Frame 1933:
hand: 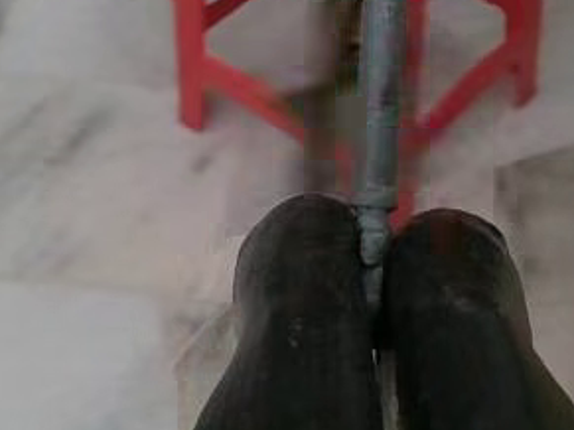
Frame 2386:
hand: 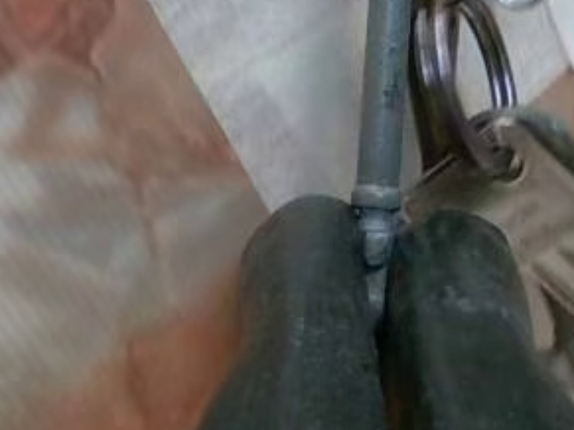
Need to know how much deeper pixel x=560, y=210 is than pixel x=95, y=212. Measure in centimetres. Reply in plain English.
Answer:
Pixel x=560, y=210 sits deeper in the scene than pixel x=95, y=212, by 3.0 cm.
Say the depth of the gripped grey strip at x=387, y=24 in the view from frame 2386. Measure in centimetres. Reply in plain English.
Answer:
The distance from the camera to the gripped grey strip at x=387, y=24 in the view from frame 2386 is 11.3 cm.
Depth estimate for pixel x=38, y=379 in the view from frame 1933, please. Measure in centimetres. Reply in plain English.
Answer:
The estimated depth of pixel x=38, y=379 in the view from frame 1933 from the camera is 82.3 cm.
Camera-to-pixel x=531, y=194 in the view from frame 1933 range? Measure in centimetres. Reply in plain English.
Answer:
From the lens, pixel x=531, y=194 in the view from frame 1933 is about 90.6 cm away.
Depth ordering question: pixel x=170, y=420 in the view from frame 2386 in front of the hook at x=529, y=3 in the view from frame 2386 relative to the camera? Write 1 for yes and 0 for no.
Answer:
1
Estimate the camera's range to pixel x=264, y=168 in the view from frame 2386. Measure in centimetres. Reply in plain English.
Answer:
Pixel x=264, y=168 in the view from frame 2386 is at a depth of 11.4 cm.
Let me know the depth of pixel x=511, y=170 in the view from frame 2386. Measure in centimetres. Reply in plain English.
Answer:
Relative to the camera, pixel x=511, y=170 in the view from frame 2386 sits at a depth of 13.0 cm.
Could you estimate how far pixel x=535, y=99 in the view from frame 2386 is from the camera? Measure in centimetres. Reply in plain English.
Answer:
The photo places pixel x=535, y=99 in the view from frame 2386 at a depth of 13.7 cm.
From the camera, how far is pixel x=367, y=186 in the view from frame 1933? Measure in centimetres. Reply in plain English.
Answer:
The camera sees pixel x=367, y=186 in the view from frame 1933 at a depth of 9.5 cm.
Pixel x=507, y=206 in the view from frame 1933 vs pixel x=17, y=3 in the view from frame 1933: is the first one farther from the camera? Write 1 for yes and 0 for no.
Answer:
0
